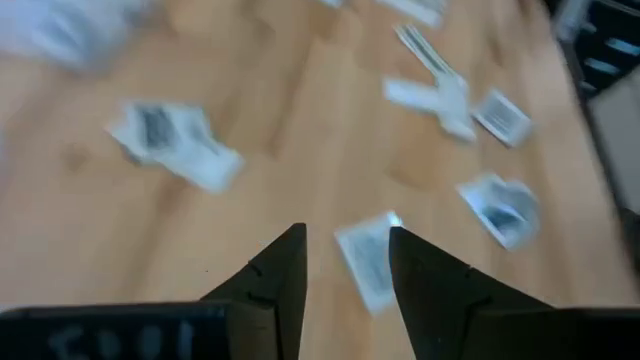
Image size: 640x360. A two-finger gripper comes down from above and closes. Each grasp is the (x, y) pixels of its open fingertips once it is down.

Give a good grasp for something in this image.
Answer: [[505, 239], [506, 173]]

